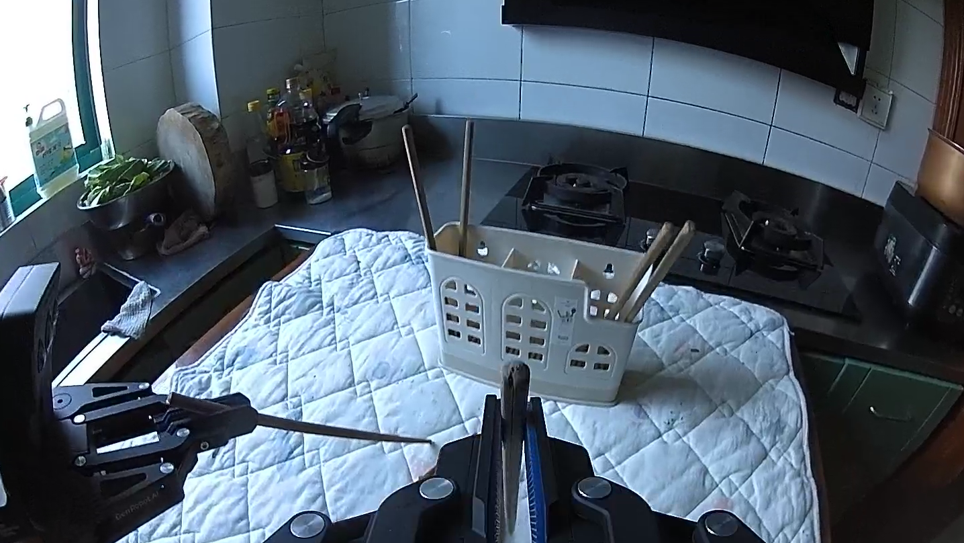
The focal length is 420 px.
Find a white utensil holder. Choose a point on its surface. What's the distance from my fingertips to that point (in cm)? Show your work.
Where the fingertips would meet: at (509, 420), depth ≈ 12.9 cm
White utensil holder: at (532, 298), depth ≈ 34.0 cm
Forward = object depth - fingertip depth = 34.0 - 12.9 = 21.1 cm
Right of the fingertips ≈ 2.0 cm
Down from the fingertips ≈ -4.3 cm
Distance = √(forward² + right² + down²) = √(21.1² + 2.0² + (-4.3)²) = 21.6 cm
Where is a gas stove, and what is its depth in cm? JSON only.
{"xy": [748, 250], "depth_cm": 70.3}
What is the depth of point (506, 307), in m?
0.354
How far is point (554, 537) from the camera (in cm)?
7.0
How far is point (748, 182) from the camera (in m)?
0.886
